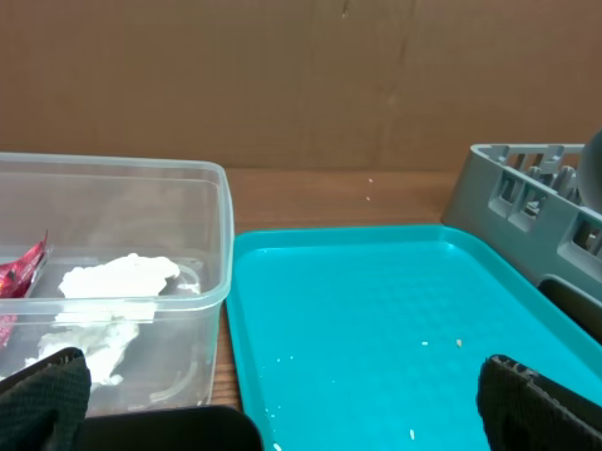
### Depth to the surface at 24,323, please. Measure in m.
Close to 0.192 meters.

### Estimate the distance from the camera to the surface at 69,357. Measure in m.
The camera is 0.086 meters from the surface at 69,357.

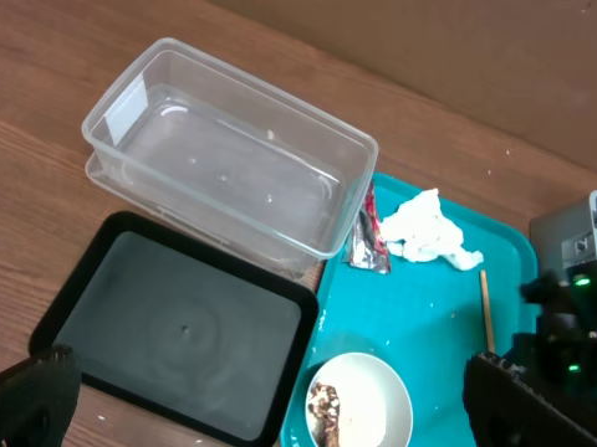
### Depth to the surface at 394,163, please. Measure in m.
Close to 0.649 meters.

### Estimate the distance from the camera to the surface at 118,378. Measure in m.
The camera is 0.422 meters from the surface at 118,378.

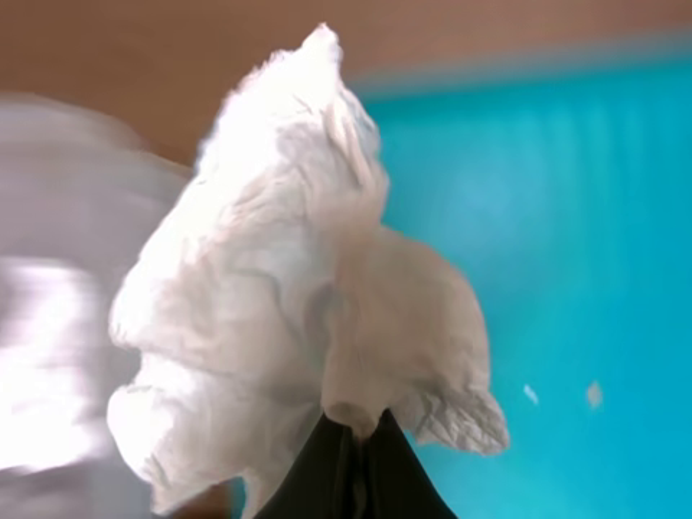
### Depth to the surface at 544,492, please. Measure in m.
Close to 0.236 meters.

### Estimate the distance from the camera to the surface at 91,260. Measure in m.
The camera is 0.260 meters from the surface at 91,260.

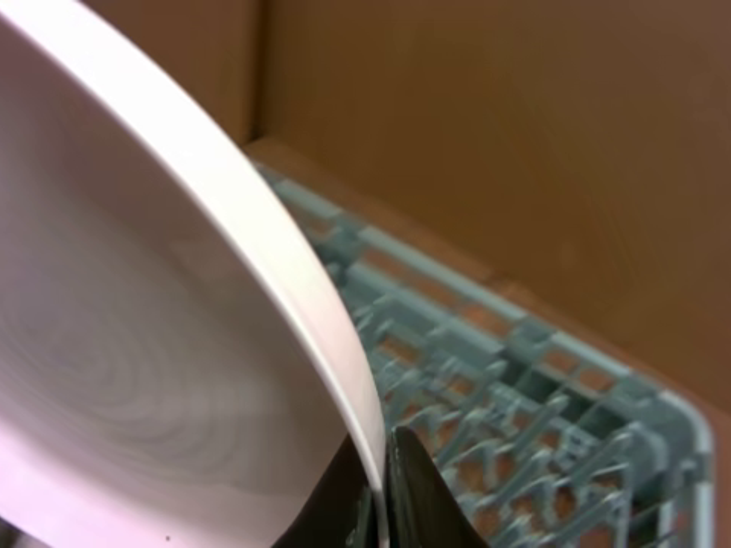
### Depth to the surface at 614,105, please. Measure in m.
Close to 0.442 meters.

### Estimate the distance from the camera to the surface at 197,46. Measure in m.
The camera is 0.543 meters from the surface at 197,46.

